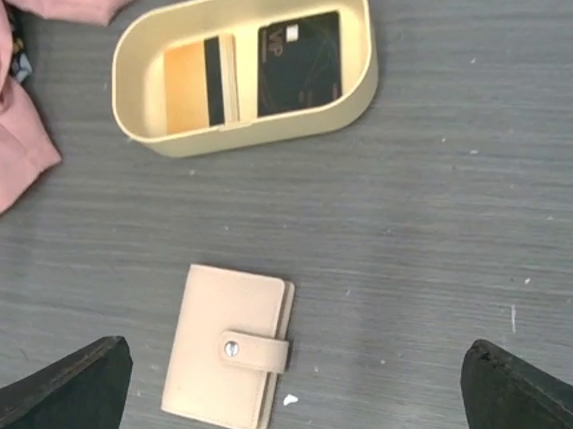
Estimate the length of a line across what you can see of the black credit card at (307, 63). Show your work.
True size: about 6.2 cm
Opposite edges: (257, 65), (340, 63)
Apparent size = sqrt((340 - 257)^2 + (65 - 63)^2) = 83 px
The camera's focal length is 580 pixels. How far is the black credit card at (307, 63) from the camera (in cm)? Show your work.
Distance = focal length * true size / apparent size = 580 * 6.2 / 83 = 43.3 cm
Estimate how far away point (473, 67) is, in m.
0.385
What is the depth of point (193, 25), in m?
0.431
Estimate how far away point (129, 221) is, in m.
0.445
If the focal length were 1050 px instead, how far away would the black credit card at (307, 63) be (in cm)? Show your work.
Distance = focal length * true size / apparent size = 1050 * 6.2 / 83 = 78.4 cm
